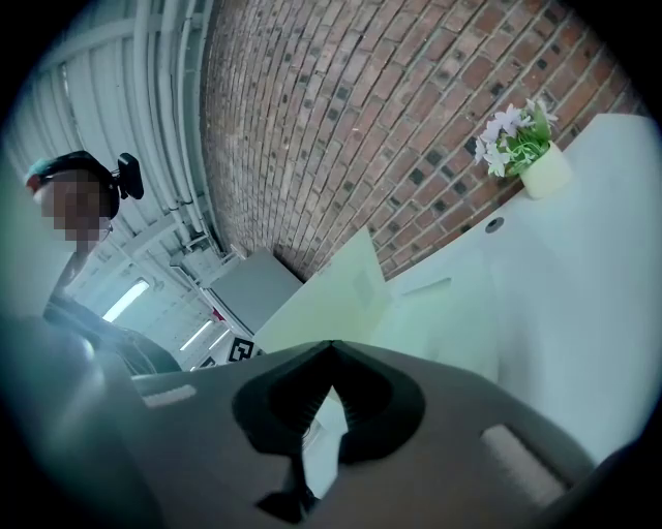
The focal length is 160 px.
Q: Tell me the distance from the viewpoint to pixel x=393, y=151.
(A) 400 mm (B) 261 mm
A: A
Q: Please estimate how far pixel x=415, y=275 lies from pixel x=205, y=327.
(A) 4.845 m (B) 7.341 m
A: A
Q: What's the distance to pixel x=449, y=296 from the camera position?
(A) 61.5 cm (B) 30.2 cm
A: B
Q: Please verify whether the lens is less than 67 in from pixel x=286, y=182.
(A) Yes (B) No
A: A
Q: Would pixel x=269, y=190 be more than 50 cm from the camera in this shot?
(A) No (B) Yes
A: B
